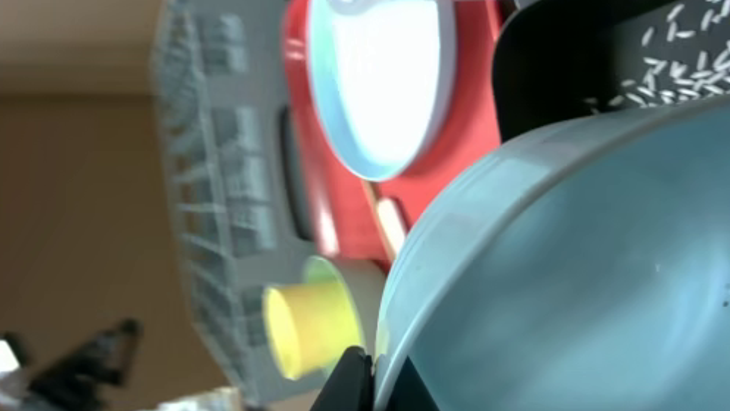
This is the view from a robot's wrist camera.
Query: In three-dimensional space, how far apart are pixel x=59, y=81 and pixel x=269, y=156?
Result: 61.1 cm
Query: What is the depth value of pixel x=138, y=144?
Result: Estimated at 91.6 cm.
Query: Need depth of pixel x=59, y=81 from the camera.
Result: 86.4 cm from the camera.
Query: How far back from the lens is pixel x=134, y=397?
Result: I'd estimate 86.9 cm.
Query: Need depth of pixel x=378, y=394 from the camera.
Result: It's about 7.2 cm away.
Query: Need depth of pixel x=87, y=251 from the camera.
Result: Pixel x=87, y=251 sits about 86.4 cm away.
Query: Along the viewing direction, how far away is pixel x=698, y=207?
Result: Around 12.9 cm.
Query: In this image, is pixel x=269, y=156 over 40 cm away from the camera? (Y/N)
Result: Y
